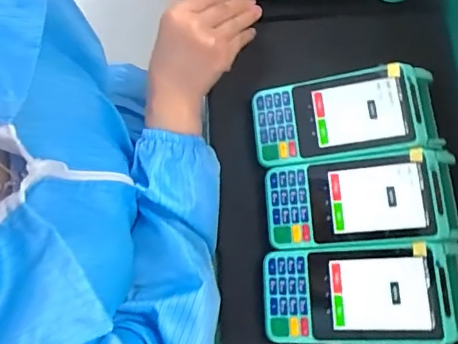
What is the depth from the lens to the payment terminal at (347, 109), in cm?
43.8
